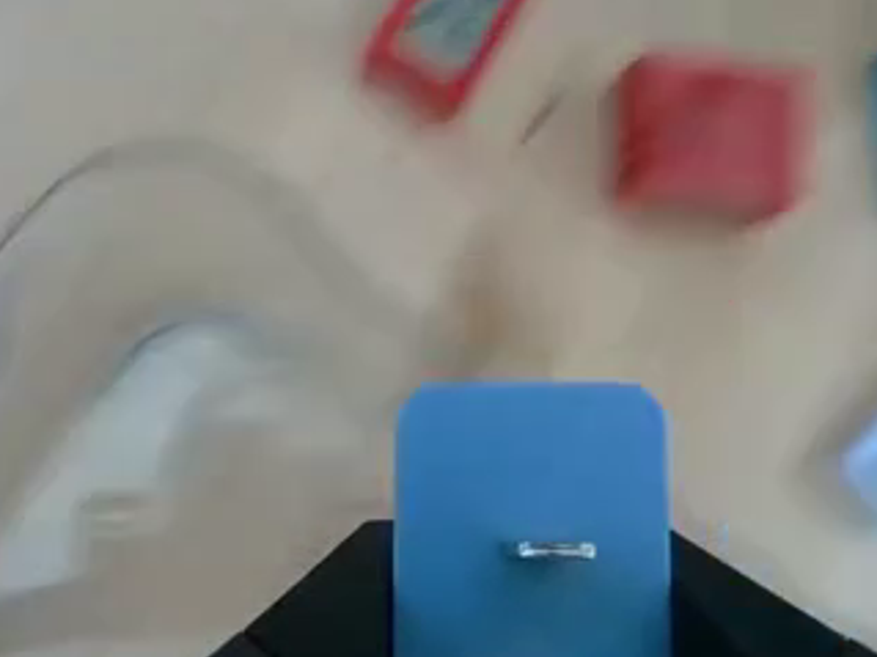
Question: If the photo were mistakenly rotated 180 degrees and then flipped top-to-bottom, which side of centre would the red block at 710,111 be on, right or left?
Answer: left

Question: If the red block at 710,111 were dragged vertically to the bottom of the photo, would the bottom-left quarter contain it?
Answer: no

